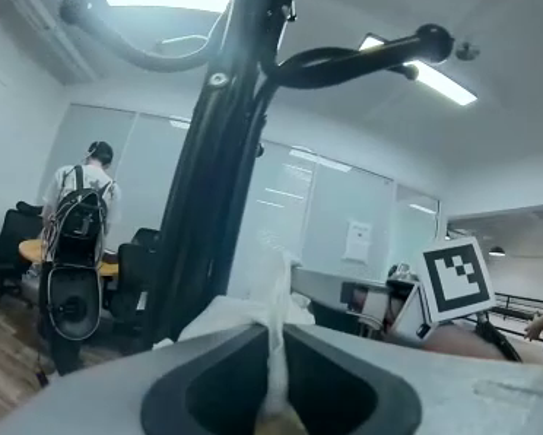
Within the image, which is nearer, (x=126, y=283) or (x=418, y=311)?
(x=418, y=311)

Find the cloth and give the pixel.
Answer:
(275, 342)

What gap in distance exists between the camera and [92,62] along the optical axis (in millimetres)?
2030

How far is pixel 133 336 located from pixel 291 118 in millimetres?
2840

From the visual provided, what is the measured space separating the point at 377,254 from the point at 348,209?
26.12 inches

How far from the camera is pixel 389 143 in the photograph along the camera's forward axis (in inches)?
102.47

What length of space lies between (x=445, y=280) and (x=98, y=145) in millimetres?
1778

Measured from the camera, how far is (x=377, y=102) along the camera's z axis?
2.482 meters

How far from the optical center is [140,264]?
1517mm

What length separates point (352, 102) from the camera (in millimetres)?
2525

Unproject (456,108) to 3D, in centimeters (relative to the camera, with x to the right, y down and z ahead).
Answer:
(228.6, -134.2, 208.1)

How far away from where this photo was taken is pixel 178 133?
221.4cm

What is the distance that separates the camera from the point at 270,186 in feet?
7.668

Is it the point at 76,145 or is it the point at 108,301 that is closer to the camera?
the point at 108,301

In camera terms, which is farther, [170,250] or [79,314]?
[79,314]

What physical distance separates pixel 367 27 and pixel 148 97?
2.528m

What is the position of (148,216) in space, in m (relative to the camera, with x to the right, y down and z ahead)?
(-1.275, -0.006, 2.099)

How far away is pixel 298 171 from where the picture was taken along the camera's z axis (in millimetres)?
2396
